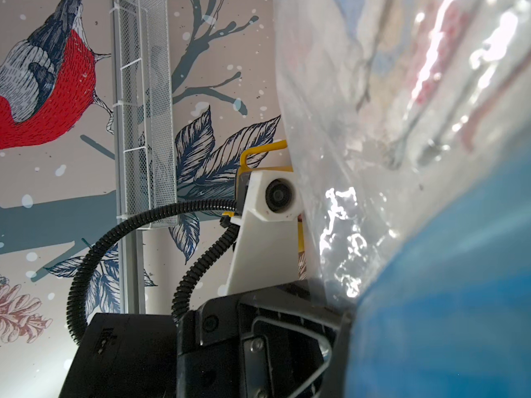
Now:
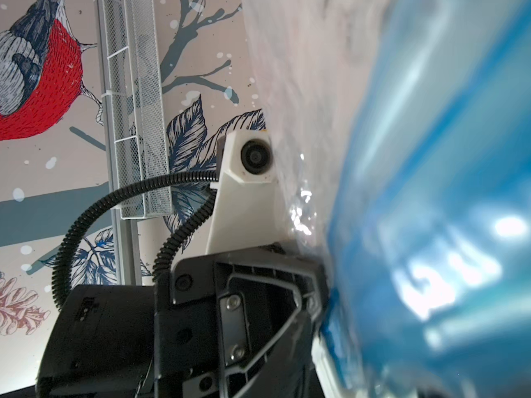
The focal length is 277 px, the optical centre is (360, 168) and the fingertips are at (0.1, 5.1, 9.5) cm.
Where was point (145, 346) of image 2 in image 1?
[158, 380]
